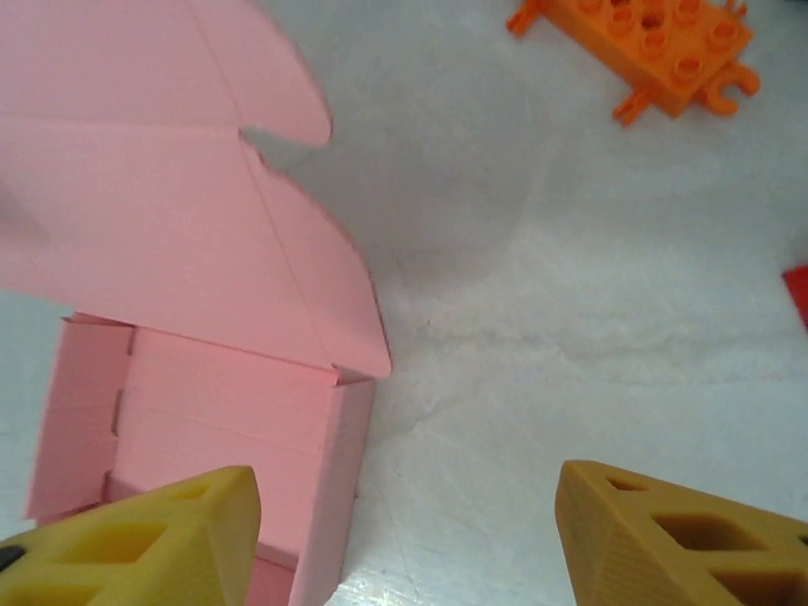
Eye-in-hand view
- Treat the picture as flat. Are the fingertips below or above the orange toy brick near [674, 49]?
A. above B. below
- B. below
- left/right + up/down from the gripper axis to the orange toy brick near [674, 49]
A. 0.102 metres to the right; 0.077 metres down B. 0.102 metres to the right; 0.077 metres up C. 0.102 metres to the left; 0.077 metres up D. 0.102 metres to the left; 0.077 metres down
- B. 0.102 metres to the right; 0.077 metres up
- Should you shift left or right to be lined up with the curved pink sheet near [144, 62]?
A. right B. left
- B. left
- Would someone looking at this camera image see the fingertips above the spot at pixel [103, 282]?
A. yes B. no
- B. no
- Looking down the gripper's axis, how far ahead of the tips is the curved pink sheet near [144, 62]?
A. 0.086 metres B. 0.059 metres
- B. 0.059 metres
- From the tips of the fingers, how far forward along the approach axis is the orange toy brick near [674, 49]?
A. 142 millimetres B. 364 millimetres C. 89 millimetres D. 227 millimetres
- A. 142 millimetres
